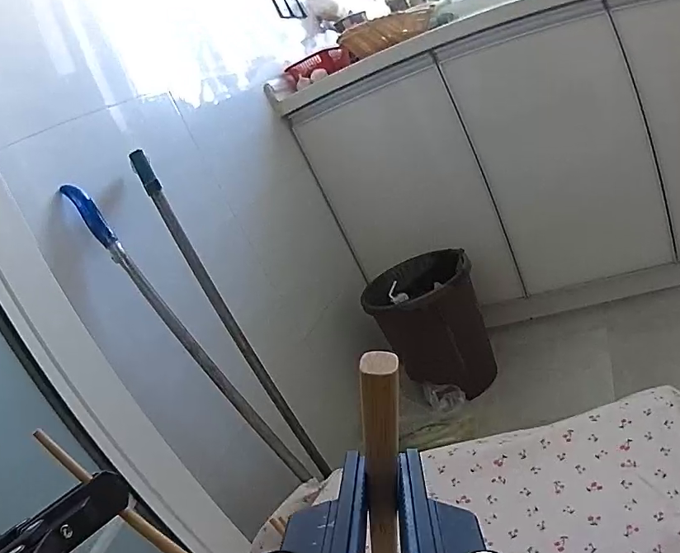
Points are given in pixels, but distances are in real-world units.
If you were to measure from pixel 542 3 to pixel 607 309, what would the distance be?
76.4cm

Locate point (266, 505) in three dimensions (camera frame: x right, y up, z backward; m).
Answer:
(-0.136, -0.397, -0.823)

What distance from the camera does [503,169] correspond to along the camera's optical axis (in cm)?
111.5

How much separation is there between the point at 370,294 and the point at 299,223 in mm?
234

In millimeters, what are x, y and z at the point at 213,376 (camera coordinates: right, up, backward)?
(-185, -141, -711)

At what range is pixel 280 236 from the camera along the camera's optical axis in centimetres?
111.7

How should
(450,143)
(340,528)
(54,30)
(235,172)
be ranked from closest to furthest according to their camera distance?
(340,528) → (54,30) → (235,172) → (450,143)

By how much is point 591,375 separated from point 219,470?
0.782 metres

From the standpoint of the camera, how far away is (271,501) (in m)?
0.839

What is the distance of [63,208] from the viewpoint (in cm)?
66.0

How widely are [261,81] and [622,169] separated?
0.886 m

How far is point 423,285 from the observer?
123.2 cm

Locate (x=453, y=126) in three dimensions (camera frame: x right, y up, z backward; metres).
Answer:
(0.253, 0.349, -1.114)

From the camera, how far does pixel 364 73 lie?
1.120m

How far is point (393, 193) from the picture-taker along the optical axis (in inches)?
48.98

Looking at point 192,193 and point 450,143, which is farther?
point 450,143

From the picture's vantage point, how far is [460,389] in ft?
3.449

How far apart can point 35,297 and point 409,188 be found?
923mm

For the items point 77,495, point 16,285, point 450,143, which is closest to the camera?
point 77,495

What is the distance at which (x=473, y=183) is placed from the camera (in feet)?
3.800

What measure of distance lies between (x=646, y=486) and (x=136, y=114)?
0.937 m

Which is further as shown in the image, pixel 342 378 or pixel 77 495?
pixel 342 378
